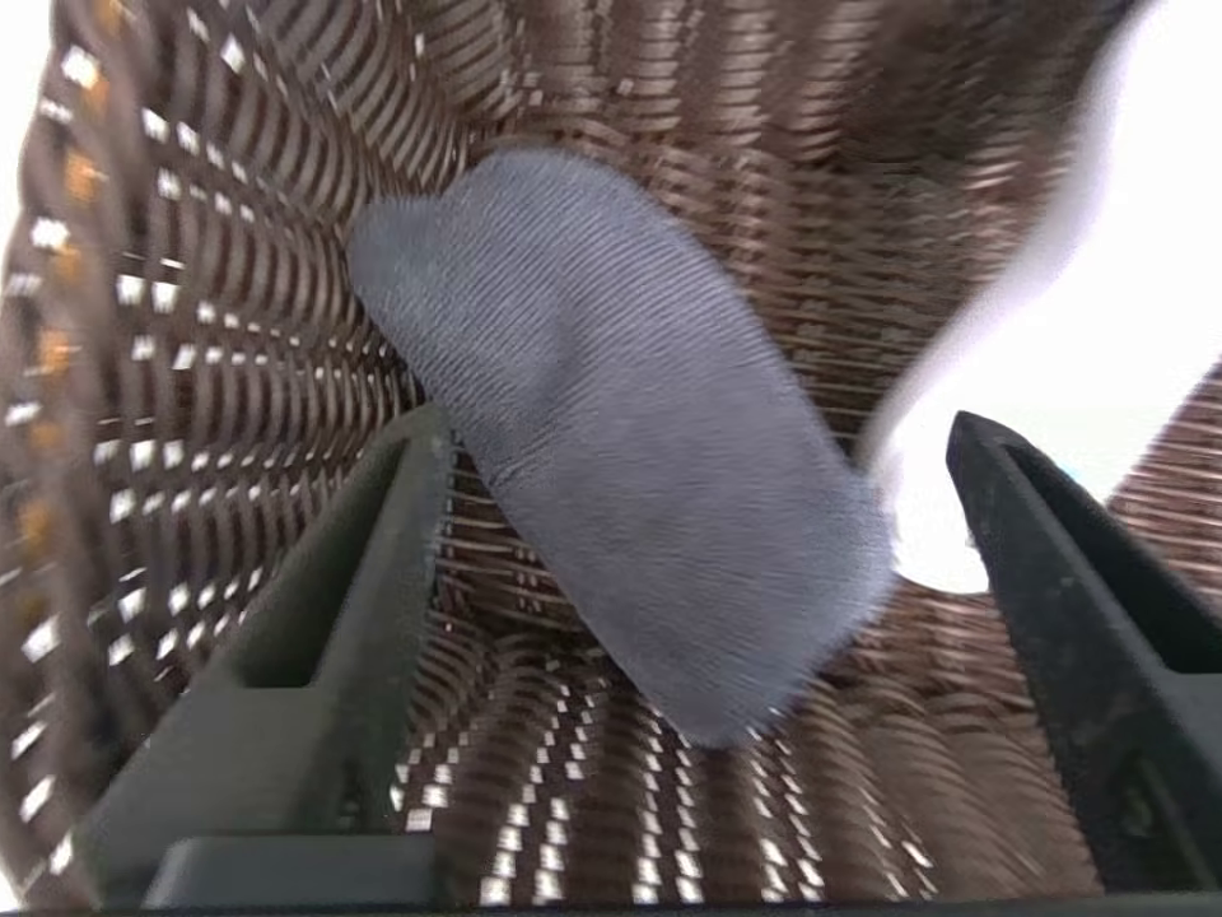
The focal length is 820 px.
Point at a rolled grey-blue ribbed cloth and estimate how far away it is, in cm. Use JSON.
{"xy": [640, 447], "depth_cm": 19.5}
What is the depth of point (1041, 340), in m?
0.144
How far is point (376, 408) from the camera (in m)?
0.184
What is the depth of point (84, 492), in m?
0.109
